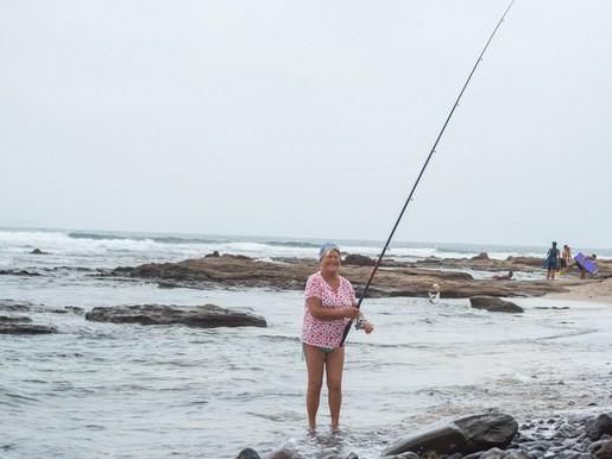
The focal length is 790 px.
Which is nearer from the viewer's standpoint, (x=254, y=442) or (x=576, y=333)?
(x=254, y=442)

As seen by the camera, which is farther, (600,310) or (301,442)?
(600,310)

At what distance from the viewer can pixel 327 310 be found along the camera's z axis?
6.88 meters

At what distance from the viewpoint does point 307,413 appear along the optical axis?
25.9 feet

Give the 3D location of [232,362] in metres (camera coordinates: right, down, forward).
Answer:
(-1.03, 1.85, 11.15)

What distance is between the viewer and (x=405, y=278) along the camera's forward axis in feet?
93.9

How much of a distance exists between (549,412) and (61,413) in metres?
4.72

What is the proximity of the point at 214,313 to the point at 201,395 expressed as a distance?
23.0ft

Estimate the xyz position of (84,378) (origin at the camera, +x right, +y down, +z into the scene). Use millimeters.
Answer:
(-2649, 1789, 9612)

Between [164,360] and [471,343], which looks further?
[471,343]

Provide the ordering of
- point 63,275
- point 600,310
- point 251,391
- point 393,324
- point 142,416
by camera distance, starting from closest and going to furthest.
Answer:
1. point 142,416
2. point 251,391
3. point 393,324
4. point 600,310
5. point 63,275

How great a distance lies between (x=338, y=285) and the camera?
7.11 m

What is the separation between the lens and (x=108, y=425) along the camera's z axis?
7.30m

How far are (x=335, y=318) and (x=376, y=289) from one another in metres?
19.2

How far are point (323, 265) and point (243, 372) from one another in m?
3.76

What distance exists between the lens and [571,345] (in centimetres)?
1344

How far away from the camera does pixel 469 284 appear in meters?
27.8

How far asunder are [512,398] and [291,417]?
2448 millimetres

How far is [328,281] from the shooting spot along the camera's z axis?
7.07 m

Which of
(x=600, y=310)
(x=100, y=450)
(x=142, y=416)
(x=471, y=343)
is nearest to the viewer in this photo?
(x=100, y=450)

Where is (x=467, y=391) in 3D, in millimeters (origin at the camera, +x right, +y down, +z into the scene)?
(1845, 1852, 9023)

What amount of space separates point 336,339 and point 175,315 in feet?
30.0

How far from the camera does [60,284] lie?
1014 inches
